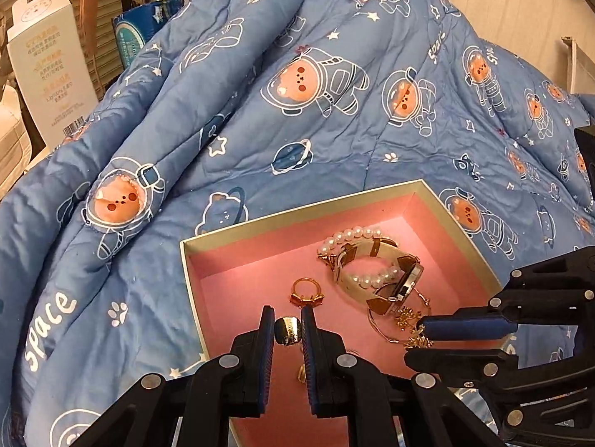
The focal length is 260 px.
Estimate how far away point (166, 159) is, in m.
0.185
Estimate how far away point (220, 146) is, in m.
0.225
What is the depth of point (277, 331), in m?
0.120
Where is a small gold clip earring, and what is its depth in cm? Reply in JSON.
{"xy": [288, 329], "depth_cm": 11.8}
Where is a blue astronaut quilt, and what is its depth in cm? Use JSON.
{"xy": [248, 103], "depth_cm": 22.4}
